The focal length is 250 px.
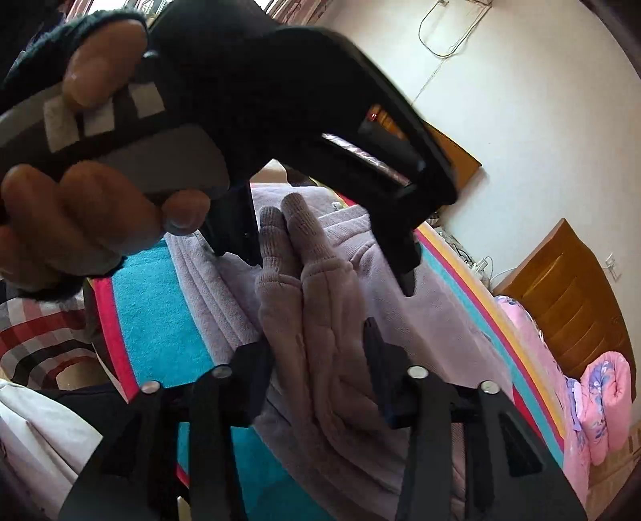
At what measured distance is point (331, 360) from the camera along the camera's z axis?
4.49 inches

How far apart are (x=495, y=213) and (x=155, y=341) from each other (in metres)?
1.695

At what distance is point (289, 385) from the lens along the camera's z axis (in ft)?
0.349

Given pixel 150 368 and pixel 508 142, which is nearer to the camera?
pixel 150 368

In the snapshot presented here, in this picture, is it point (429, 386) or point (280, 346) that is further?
point (280, 346)

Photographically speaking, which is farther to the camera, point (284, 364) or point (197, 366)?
point (197, 366)

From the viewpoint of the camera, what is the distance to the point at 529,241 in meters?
1.133

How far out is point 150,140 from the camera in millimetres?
62

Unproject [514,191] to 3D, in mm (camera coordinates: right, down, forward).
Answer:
(1192, -455, 1140)

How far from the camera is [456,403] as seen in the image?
0.063 meters

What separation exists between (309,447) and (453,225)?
166.9 centimetres

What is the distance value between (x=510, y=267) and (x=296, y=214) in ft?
5.442

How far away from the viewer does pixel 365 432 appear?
115 millimetres

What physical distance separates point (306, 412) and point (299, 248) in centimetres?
8.5

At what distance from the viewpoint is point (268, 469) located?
0.109 meters

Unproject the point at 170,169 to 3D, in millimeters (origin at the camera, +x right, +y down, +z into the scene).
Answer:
(-52, -33, 68)

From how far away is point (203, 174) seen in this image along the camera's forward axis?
0.078 meters
